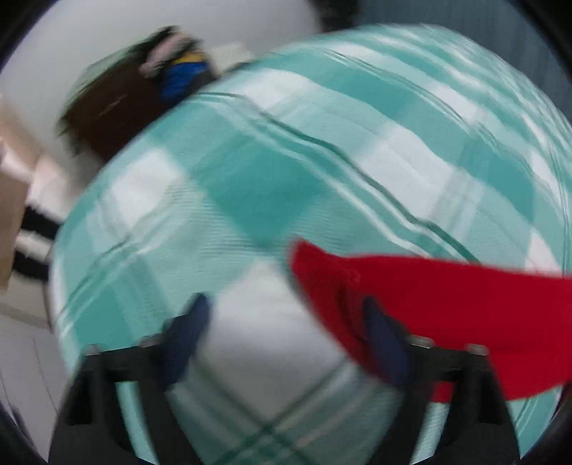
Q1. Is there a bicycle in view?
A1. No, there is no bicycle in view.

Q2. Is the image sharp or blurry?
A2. Mostly blurry

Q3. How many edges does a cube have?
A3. A cube has 12 edges.

Q4. Find the depth of the spot at pixel (149,284). Report lengths in inches. A rough figure will do. Answer in JSON.
A4. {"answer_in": 5}

Q5. How far off is the teal-and-white checked bedspread @ (250,200) from whoever took this picture? Report lengths in inches. A rough figure will do. Answer in JSON.
A5. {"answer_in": 6}

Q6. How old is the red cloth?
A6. The photo can't show how old the red cloth is.

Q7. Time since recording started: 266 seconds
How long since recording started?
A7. 266 seconds

Q8. Who is nearer to the camera, the spot at pixel (427,196) or the spot at pixel (448,286)? Answer in JSON.
A8. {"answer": "spot at pixel (448,286)"}

